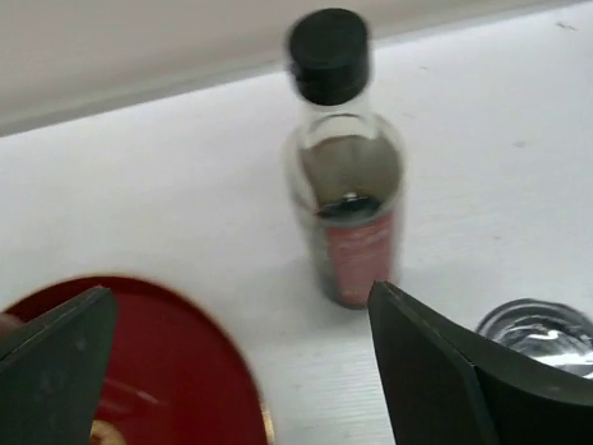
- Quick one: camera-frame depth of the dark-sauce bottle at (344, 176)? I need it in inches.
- Maybe 9.4 inches.
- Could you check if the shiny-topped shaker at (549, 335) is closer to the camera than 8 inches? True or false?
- False.
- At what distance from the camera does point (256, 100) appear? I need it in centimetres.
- Approximately 49.6 centimetres.
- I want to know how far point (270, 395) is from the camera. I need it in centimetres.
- It's roughly 37.0 centimetres from the lens.
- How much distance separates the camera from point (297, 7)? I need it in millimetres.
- It's roughly 480 millimetres from the lens.
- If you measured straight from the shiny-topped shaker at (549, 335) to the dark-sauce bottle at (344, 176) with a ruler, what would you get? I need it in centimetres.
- Around 22.1 centimetres, point to point.
